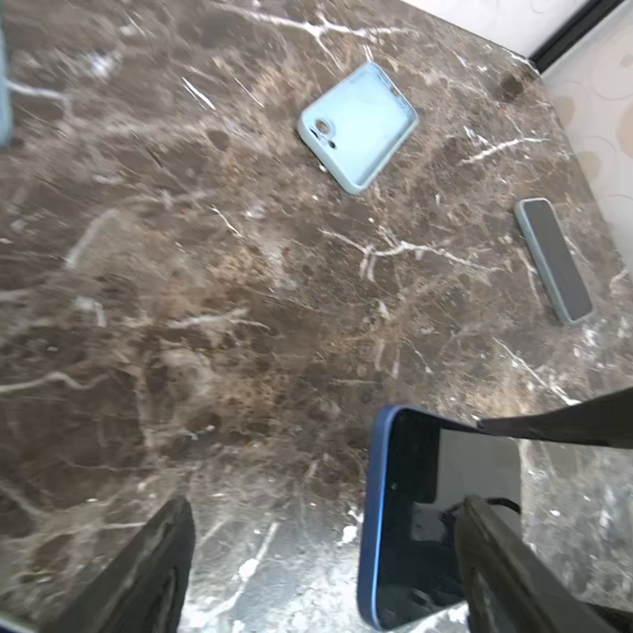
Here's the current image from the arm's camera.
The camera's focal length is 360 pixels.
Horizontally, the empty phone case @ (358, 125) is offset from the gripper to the right.
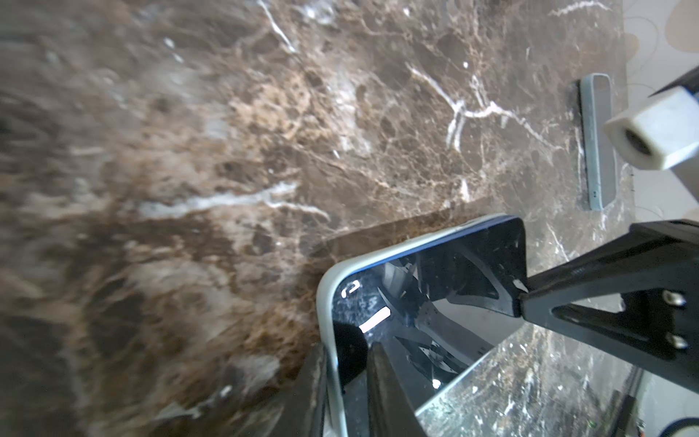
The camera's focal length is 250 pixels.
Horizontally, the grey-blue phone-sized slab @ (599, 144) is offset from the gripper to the right.
